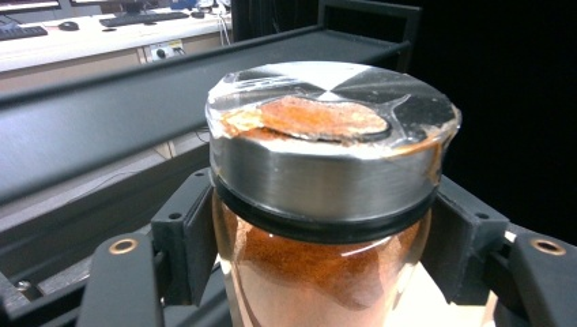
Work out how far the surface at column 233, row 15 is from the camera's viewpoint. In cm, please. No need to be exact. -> about 126cm
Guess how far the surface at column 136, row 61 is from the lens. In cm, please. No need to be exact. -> about 144cm
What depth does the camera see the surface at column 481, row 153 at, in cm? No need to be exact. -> about 96cm
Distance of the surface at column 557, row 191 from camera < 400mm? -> no
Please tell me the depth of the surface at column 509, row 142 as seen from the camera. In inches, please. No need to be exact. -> about 35in
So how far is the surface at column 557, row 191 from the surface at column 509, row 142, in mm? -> about 186mm
